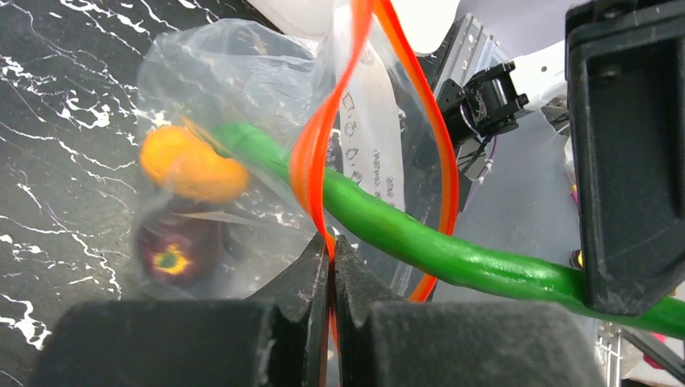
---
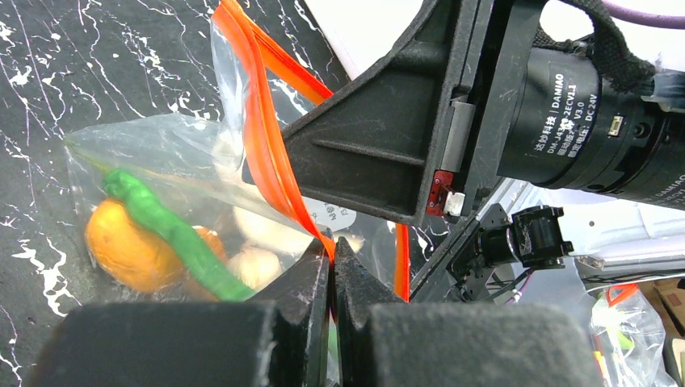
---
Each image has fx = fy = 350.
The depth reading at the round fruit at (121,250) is 11.2in.
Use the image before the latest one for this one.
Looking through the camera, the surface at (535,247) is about 24.4in away.
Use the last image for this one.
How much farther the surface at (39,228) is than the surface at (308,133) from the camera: 5.4in.
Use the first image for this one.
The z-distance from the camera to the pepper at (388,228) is 4.9in.
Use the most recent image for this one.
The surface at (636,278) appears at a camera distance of 26.2in.
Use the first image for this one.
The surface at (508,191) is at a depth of 24.4in.
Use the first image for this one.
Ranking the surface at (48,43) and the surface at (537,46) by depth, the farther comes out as the surface at (537,46).
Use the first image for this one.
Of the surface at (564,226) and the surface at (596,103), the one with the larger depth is the surface at (564,226).
